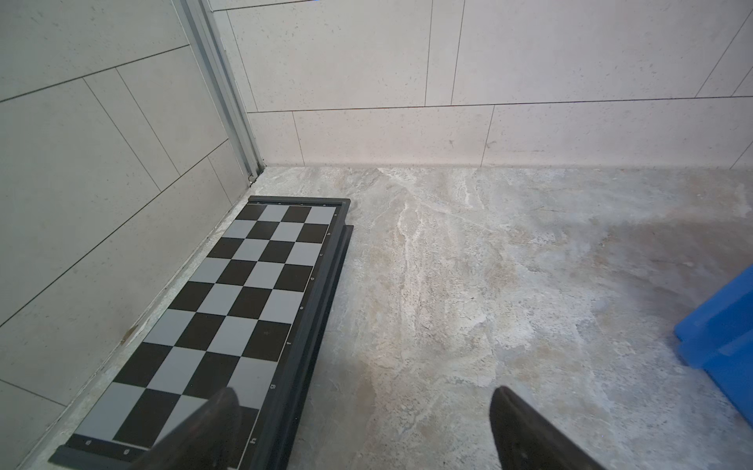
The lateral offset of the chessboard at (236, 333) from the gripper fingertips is 9.4 cm left.
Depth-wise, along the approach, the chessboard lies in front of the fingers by 7.7 cm.
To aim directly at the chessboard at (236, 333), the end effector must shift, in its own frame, down.
